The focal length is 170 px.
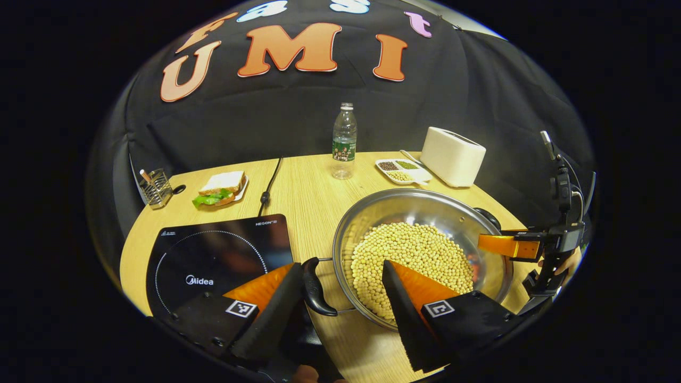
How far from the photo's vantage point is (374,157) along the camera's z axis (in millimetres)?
627

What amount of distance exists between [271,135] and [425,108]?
26.30 inches

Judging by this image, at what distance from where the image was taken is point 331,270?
22.5 cm

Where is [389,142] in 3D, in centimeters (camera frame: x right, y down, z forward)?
(21.0, -25.8, 69.9)

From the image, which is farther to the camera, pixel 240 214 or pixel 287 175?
pixel 287 175

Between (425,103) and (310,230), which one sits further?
(425,103)

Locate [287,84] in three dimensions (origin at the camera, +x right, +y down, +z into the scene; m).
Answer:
(-0.178, -0.414, 0.431)

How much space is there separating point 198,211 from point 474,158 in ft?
2.523

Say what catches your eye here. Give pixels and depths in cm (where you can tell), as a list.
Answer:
- black cable [270, 183]
- sandwich [221, 186]: 33.9 cm
- induction cooktop [213, 255]
- water bottle [345, 140]
- black side handle [315, 287]
- soybeans [410, 260]

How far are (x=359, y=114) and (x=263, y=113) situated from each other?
0.349 metres

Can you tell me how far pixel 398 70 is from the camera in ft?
1.496

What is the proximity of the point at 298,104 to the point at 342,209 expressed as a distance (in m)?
0.431

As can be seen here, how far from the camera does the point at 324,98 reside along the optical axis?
1.631 ft

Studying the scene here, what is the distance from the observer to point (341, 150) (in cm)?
39.0

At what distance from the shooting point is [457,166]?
0.418m

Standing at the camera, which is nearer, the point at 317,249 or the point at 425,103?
the point at 317,249

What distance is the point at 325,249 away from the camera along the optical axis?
0.268 m

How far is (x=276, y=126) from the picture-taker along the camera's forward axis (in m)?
0.527
